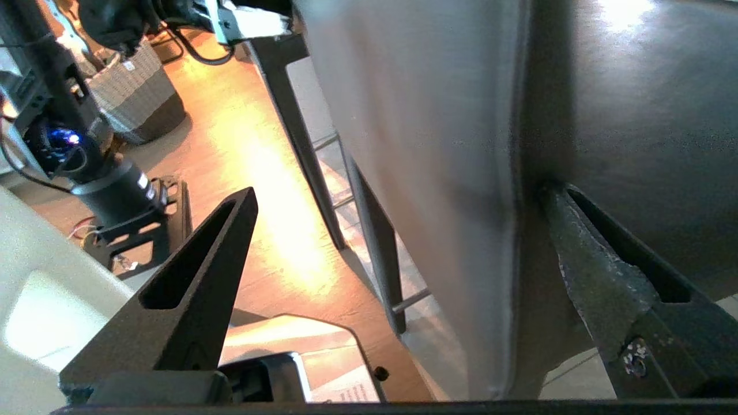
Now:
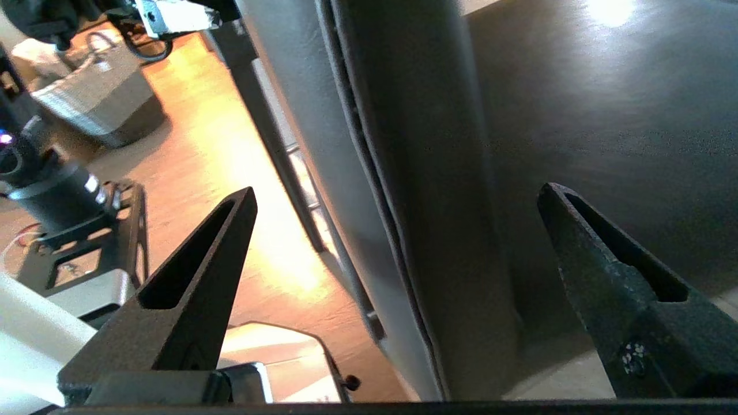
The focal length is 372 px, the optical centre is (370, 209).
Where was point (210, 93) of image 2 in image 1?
[227, 92]
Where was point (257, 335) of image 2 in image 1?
[290, 326]
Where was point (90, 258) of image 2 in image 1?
[143, 250]
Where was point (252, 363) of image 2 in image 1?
[288, 353]
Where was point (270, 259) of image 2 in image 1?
[292, 256]
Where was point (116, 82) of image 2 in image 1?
[140, 80]
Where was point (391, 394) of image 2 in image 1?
[412, 387]
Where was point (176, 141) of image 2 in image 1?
[196, 139]
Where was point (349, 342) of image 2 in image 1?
[371, 336]
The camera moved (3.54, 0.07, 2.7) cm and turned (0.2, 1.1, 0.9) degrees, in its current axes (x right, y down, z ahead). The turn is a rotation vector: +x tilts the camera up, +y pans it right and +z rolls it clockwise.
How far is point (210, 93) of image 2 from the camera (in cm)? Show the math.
In image 1: (227, 92)
Lens distortion: small
Corrected for the turn = (227, 92) rotated by (-0.2, -1.1, -0.9) degrees = (217, 95)
Disparity in x = 217 − 210 = 7 px, too small to triangulate
Depth ≈ 196.6 cm
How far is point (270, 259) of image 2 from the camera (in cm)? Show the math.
In image 1: (292, 256)
Lens distortion: small
Corrected for the turn = (292, 256) rotated by (-0.2, -1.1, -0.9) degrees = (285, 259)
Disparity in x = 285 − 270 = 15 px
Pixels from centre = 285 − 370 = -85 px
Depth = (focal length × move right − pixels from centre × move ahead) ÷ disparity = (372 × 3.54 − (-85) × 2.7) ÷ 15 = (1316.88 − (-229.5)) ÷ 15 = 1546.38 ÷ 15 = 103.1 cm
